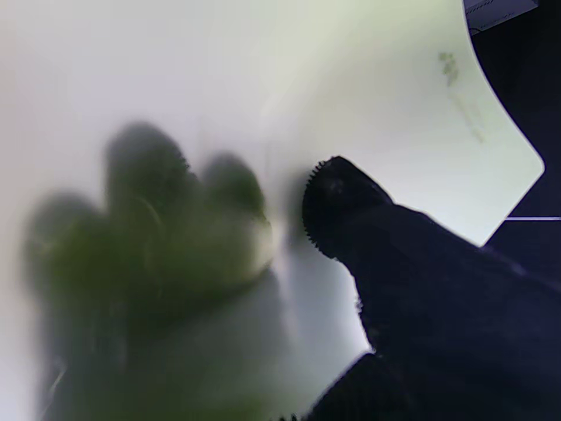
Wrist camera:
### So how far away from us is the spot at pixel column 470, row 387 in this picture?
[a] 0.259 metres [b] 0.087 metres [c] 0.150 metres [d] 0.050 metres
[d] 0.050 metres

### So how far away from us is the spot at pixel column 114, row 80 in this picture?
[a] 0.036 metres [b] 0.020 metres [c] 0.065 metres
[c] 0.065 metres

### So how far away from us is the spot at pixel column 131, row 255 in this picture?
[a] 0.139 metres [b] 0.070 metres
[b] 0.070 metres

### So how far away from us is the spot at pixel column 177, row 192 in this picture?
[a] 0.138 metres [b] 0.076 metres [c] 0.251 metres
[b] 0.076 metres

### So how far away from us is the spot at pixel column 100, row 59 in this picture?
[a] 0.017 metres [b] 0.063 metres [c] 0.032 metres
[b] 0.063 metres

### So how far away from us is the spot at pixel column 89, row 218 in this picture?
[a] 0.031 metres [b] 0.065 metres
[b] 0.065 metres

